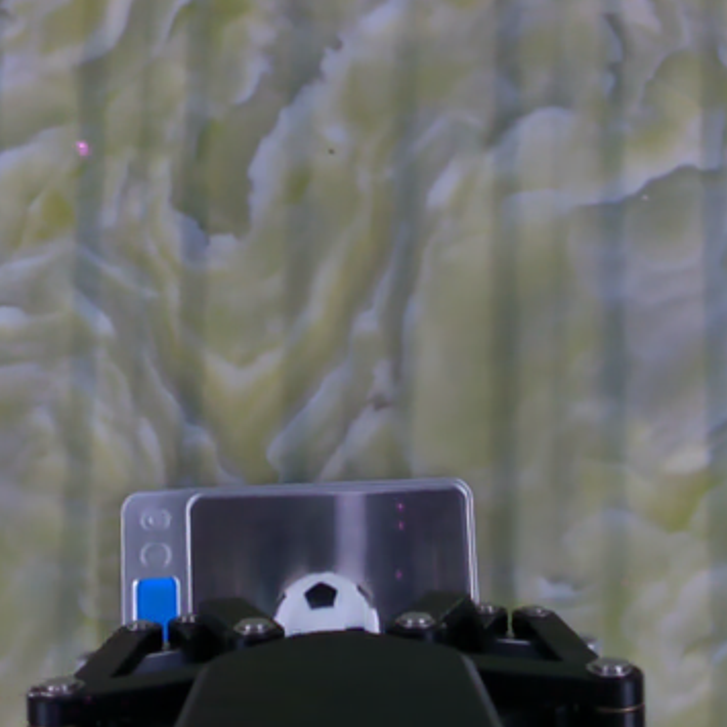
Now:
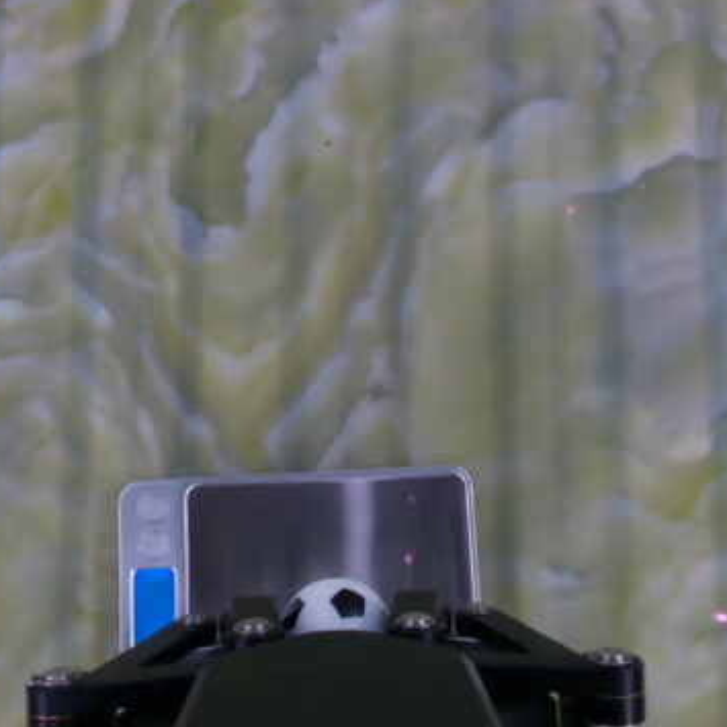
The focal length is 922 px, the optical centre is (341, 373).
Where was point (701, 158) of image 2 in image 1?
[705, 169]
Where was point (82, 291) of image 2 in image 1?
[84, 299]
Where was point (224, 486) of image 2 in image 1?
[226, 498]
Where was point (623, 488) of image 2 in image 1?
[621, 500]
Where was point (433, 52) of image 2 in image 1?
[437, 58]
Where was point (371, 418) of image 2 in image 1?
[373, 429]
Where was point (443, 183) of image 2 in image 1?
[447, 192]
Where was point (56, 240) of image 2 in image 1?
[57, 247]
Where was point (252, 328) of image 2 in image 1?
[254, 338]
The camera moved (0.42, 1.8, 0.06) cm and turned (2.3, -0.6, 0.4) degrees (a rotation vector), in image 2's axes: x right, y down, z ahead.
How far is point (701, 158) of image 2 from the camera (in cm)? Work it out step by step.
Same point in image 1: (705, 169)
Lens distortion: small
With the camera's turn undone = (705, 169) rotated by (-2.3, 0.6, -0.4) degrees = (712, 204)
Shift in y = 204 - 158 = 46 px
Pixels from centre = 204 - 373 = -169 px
Depth = (focal length * move down - pixels from centre * move ahead) / shift = (922 * 1.8 - (-169) * 0.06) / 46 = (1659.6 - (-10.14)) / 46 = 1669.74 / 46 = 36.3 cm
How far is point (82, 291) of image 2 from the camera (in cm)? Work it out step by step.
Same point in image 1: (84, 299)
Lens distortion: small
With the camera's turn undone = (84, 299) rotated by (-2.3, 0.6, -0.4) degrees = (95, 338)
Shift in y = 338 - 291 = 47 px
Pixels from centre = 338 - 373 = -35 px
Depth = (focal length * move down - pixels from centre * move ahead) / shift = (922 * 1.8 - (-35) * 0.06) / 47 = (1659.6 - (-2.1)) / 47 = 1661.7 / 47 = 35.4 cm
